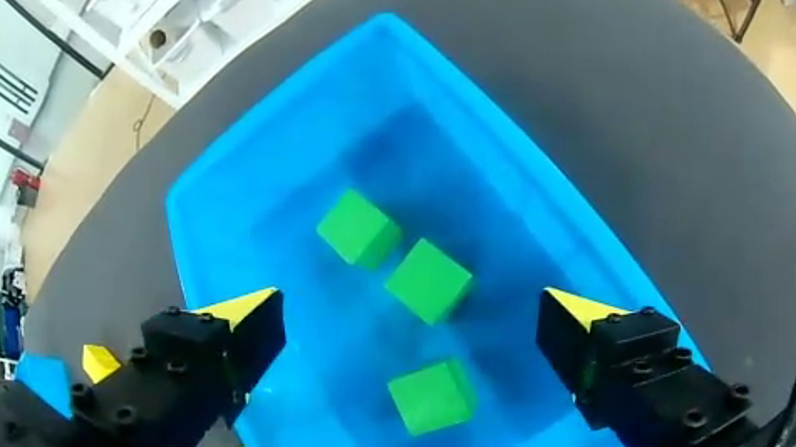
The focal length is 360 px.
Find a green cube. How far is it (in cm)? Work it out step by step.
Location: (429, 282)
Endpoints: (409, 308), (449, 258)
Apparent size = √((449 - 409)² + (308 - 258)²) = 64 px
Actual size ≈ 2.9 cm
Distance from the camera = focal length × actual size / apparent size = 360 × 2.9 / 64 = 16.3 cm
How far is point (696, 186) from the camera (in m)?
0.163
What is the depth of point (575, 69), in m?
0.212
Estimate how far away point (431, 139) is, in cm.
21.4
